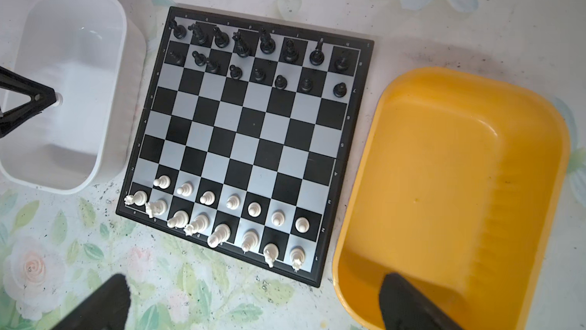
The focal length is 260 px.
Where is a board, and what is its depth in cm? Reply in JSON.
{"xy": [258, 141], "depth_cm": 33.0}
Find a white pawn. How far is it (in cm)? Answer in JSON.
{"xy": [163, 181], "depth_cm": 33.9}
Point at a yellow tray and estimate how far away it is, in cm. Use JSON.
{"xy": [455, 193], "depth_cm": 29.6}
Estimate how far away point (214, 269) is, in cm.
34.2
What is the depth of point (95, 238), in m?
0.378
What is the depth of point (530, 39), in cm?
30.1
